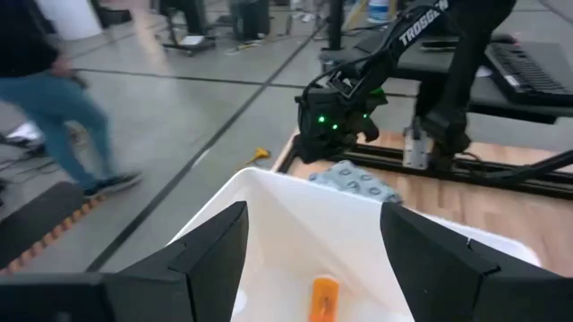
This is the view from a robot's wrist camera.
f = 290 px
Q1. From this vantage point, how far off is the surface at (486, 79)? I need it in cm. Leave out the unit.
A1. 95.4

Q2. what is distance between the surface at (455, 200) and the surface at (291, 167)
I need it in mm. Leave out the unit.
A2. 394

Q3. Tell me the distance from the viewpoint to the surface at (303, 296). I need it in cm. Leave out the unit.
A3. 48.4

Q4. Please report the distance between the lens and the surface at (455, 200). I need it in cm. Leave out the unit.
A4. 64.2

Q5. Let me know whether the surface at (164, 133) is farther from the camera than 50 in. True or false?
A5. true

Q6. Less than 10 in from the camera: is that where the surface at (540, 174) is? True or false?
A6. false

